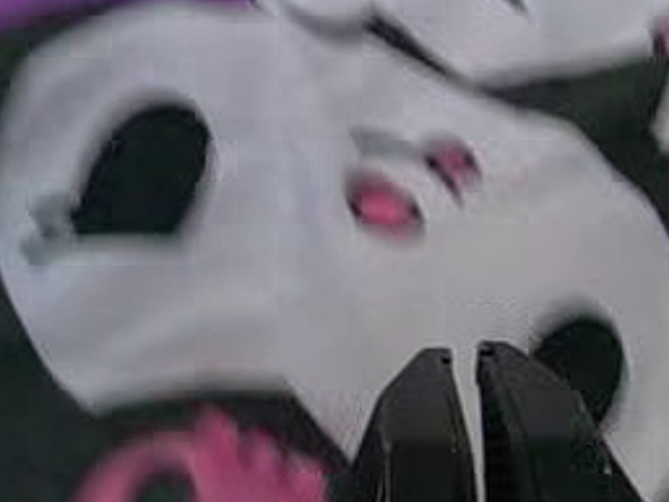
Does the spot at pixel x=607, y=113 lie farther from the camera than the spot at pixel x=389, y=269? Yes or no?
Yes
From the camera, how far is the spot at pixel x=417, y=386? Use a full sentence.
From the viewpoint of this photo, the spot at pixel x=417, y=386 is 103 mm away.
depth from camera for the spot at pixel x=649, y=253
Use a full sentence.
The camera depth at the spot at pixel x=649, y=253 is 143 mm.
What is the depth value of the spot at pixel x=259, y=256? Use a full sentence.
In this image, the depth of the spot at pixel x=259, y=256 is roughly 129 mm.
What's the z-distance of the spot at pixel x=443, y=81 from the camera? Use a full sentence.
Looking through the camera, the spot at pixel x=443, y=81 is about 147 mm away.
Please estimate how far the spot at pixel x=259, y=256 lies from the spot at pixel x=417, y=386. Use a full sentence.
Taking depth into account, the spot at pixel x=259, y=256 and the spot at pixel x=417, y=386 are 34 mm apart.
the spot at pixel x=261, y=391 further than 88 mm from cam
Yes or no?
Yes
